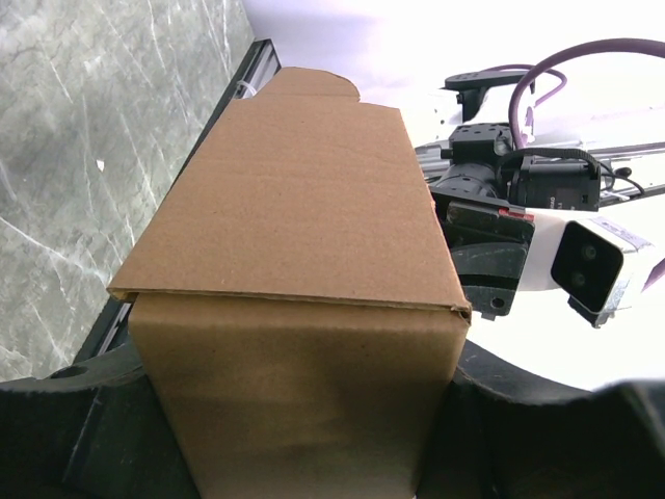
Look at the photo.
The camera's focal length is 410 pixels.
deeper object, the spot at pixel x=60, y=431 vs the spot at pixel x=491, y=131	spot at pixel x=491, y=131
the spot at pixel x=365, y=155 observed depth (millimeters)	110
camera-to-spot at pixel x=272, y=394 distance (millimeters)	72
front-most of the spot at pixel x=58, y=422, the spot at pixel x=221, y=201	spot at pixel x=58, y=422
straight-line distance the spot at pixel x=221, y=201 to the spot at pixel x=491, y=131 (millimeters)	331
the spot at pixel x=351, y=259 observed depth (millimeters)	74
